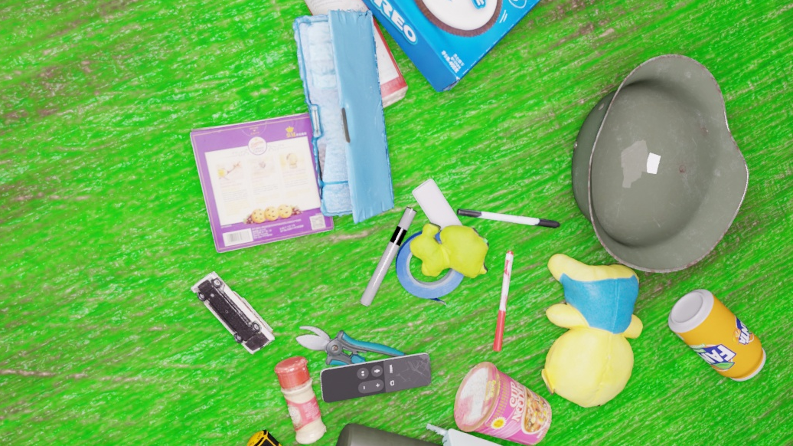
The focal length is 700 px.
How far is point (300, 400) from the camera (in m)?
0.880
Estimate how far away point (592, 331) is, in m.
0.945
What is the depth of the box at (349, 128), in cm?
78.7
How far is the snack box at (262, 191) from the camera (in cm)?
85.3
